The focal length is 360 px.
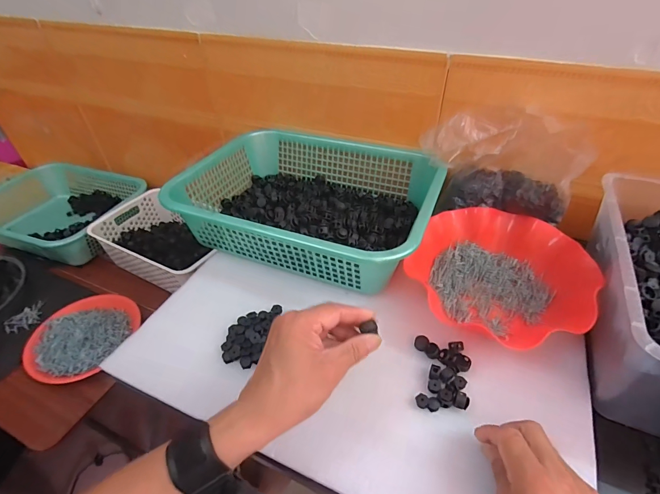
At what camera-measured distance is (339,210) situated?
57.4cm

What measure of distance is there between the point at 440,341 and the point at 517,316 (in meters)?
0.111

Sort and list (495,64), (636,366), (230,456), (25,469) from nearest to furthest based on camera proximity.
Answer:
(230,456) → (636,366) → (495,64) → (25,469)

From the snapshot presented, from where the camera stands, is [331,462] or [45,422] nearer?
[331,462]

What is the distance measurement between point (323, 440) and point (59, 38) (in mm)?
1078

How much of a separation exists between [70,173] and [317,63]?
92.4 cm

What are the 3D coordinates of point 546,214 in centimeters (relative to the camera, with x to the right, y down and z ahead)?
(29.8, -4.5, 49.3)

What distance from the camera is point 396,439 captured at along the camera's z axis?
0.360 meters

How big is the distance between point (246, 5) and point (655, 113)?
829mm

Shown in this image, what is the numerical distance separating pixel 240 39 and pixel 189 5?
27.6 centimetres

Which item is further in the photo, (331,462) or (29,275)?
(29,275)

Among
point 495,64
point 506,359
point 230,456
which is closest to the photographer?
point 230,456

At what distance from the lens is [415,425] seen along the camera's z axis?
1.203ft

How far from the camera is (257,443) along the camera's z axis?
0.904ft

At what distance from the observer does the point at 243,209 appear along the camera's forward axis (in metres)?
0.602

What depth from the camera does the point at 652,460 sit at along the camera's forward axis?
0.344 meters

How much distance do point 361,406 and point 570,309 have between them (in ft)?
0.912

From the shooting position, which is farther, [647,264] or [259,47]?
[259,47]

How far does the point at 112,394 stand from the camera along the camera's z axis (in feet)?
2.870

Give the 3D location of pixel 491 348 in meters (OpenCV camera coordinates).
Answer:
(0.190, 0.119, 0.421)

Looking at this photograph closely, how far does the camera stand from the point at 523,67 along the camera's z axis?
0.484 meters

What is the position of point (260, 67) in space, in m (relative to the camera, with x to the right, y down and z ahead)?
(-0.125, -0.326, 0.647)

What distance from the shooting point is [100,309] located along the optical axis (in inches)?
29.19
